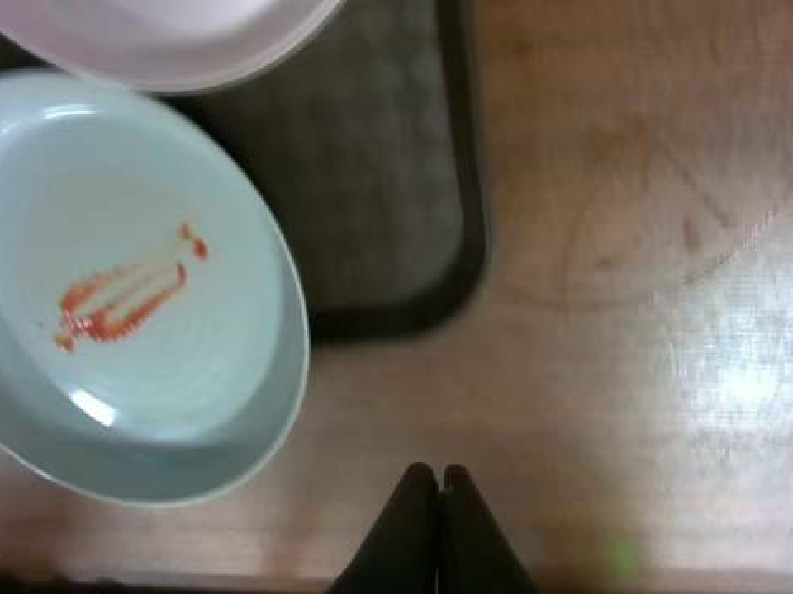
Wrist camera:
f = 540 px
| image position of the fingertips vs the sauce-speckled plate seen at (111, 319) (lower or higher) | Lower |
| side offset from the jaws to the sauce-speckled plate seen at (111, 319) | Left 0.153 metres |
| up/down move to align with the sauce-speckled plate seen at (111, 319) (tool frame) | Down 0.043 metres |
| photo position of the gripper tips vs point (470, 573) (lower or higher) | Higher |
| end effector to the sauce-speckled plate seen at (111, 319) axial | 0.150 metres |
